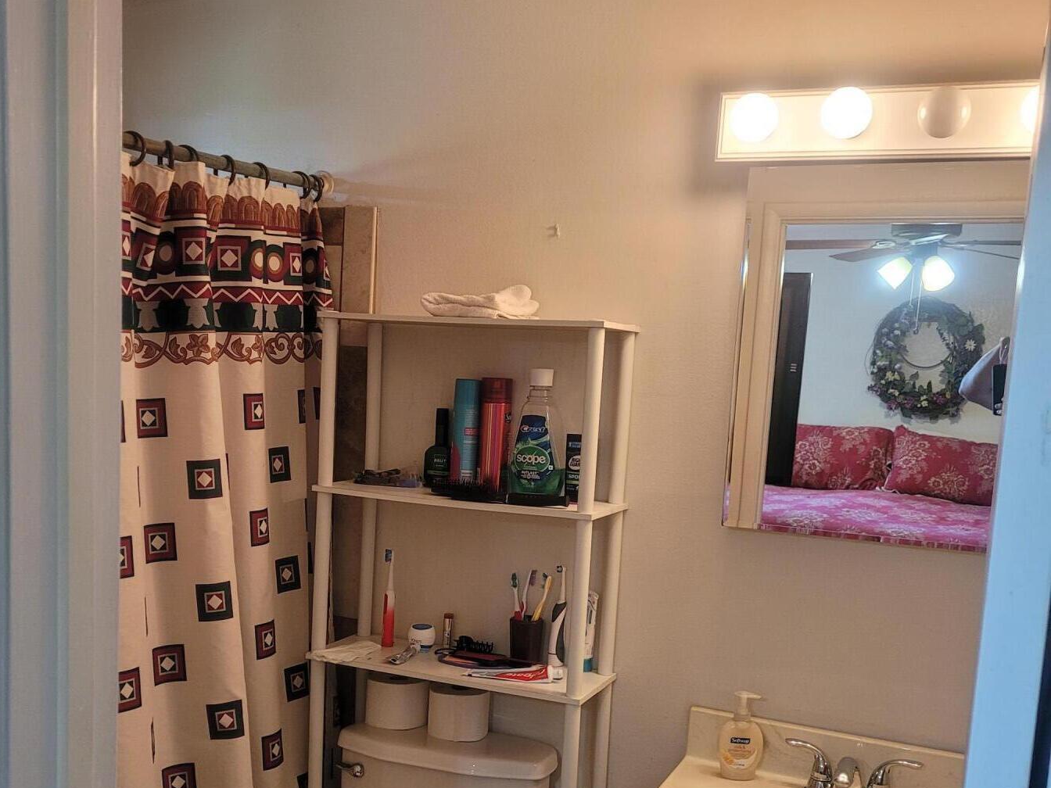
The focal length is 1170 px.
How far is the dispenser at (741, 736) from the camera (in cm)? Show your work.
Opposite edges: (743, 690), (740, 781)
Actual span: about 17.2 cm
Apparent span = sqrt((743 - 740)^2 + (781 - 690)^2) = 91 px
Distance = focal length * actual span / apparent span = 1170 * 17.2 / 91 = 221.1 cm
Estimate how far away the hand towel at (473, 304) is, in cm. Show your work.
Opposite edges: (420, 302), (538, 302)
Actual span: about 22.7 cm
Apparent span = 538 - 420 = 118 px
Distance = focal length * actual span / apparent span = 1170 * 22.7 / 118 = 225.1 cm
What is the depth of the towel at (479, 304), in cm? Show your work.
Opposite edges: (421, 302), (538, 303)
Actual span: about 22.7 cm
Apparent span = sqrt((538 - 421)^2 + (303 - 302)^2) = 117 px
Distance = focal length * actual span / apparent span = 1170 * 22.7 / 117 = 227.0 cm
